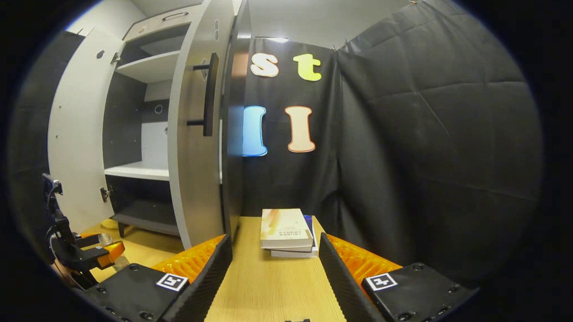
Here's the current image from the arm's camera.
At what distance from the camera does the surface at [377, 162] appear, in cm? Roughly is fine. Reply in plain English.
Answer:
The estimated depth of the surface at [377, 162] from the camera is 82 cm.
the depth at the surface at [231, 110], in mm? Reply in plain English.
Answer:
From the viewpoint of this photo, the surface at [231, 110] is 468 mm away.
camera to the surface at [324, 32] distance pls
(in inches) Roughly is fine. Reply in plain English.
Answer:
In camera coordinates, the surface at [324, 32] has a depth of 44 in.
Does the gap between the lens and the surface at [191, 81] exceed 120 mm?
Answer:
Yes.
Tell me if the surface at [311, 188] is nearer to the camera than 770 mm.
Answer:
No.
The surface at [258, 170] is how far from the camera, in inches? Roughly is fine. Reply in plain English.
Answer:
The camera sees the surface at [258, 170] at a depth of 39 in.
